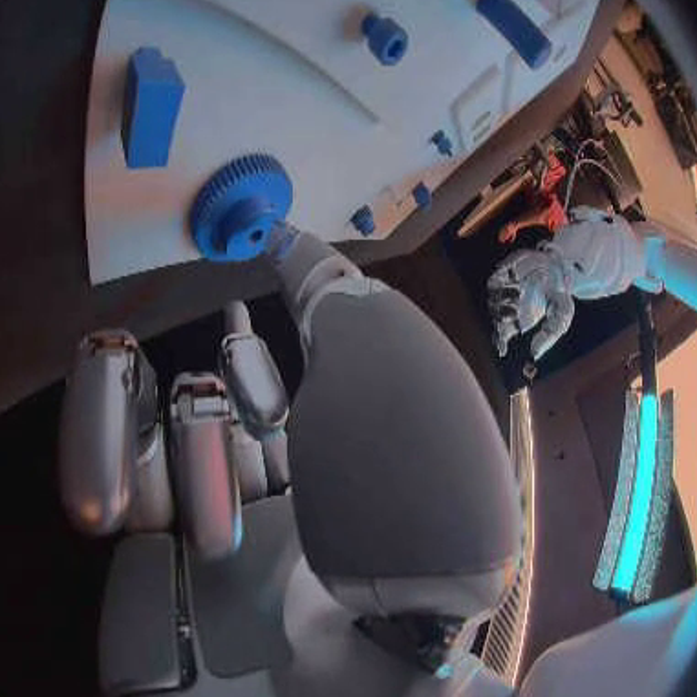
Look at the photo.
Question: How much distance separates the camera from the surface at (x=222, y=149) in cm? Leave out the unit.
Answer: 8.5

Question: am i right that the surface at (x=127, y=156) is further from camera than the blue gear near (x=240, y=205)
Answer: nope

Question: How far does the surface at (x=262, y=205) lie from the point of view of this shot in cm? Leave out the unit.
Answer: 11.1

Question: Does the gap between the lens and the surface at (x=233, y=169) exceed 20 cm?
Answer: nope

Question: Which of the surface at (x=454, y=139) or the surface at (x=524, y=436) is the shorter distance from the camera?
Answer: surface at (x=454, y=139)

